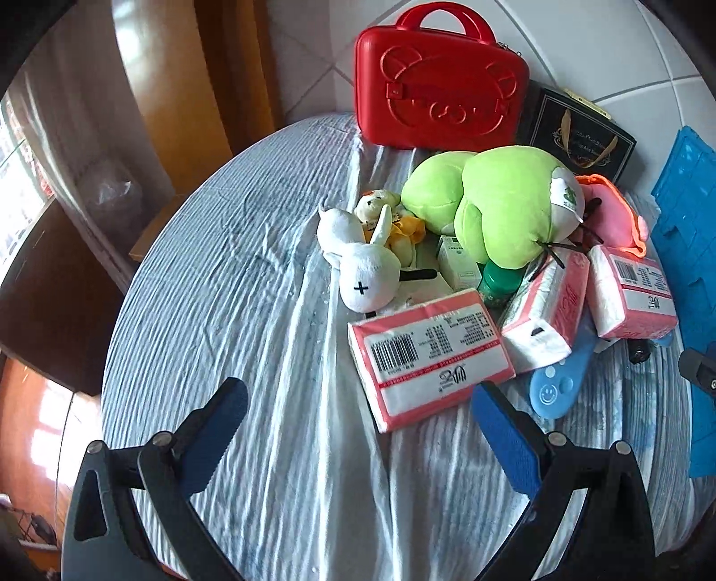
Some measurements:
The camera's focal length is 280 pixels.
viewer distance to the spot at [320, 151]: 0.452 m
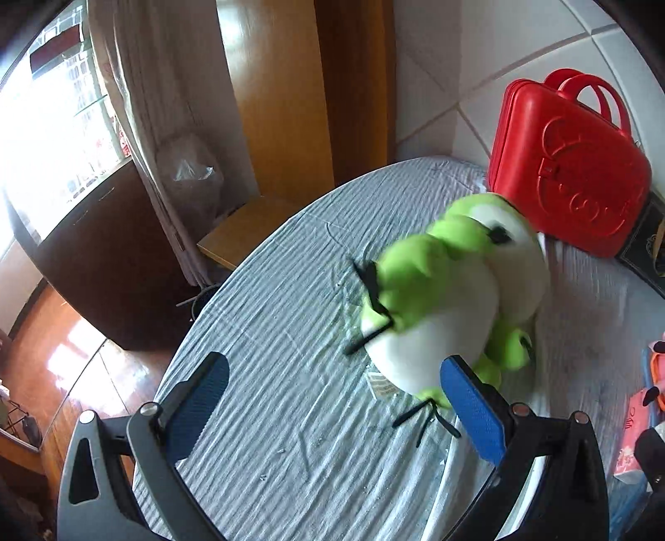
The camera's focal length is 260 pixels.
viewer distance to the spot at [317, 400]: 0.211 m
